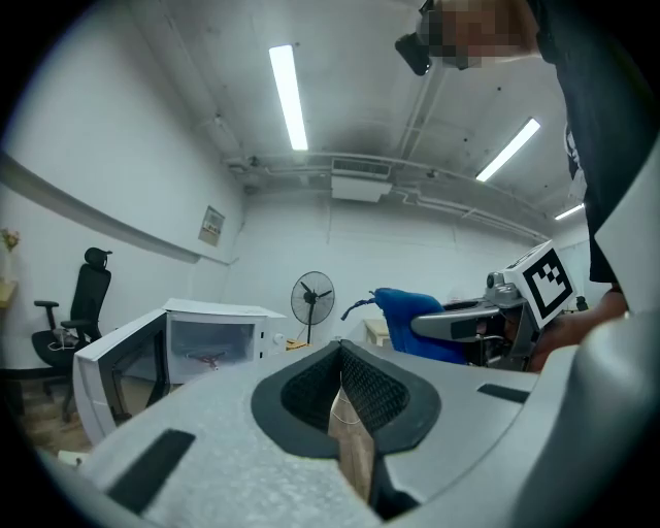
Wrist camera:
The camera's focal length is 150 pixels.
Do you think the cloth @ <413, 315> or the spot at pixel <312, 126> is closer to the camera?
The cloth @ <413, 315>
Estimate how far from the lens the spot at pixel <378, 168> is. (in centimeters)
About 206 cm
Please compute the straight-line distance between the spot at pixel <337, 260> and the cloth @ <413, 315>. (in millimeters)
About 2495 mm
